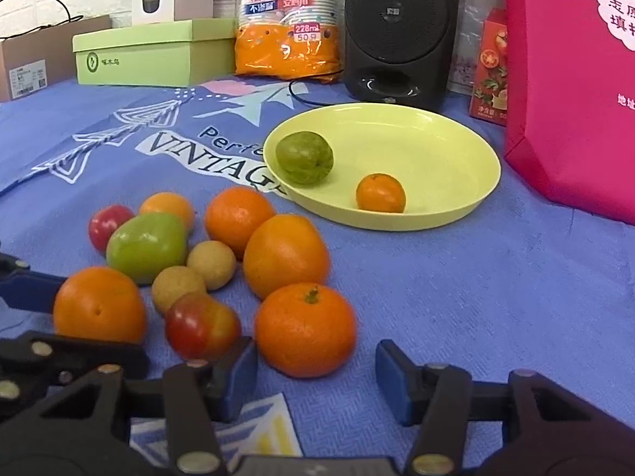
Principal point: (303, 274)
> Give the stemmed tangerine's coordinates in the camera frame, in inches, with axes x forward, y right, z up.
(5.8, -0.1, -1.1)
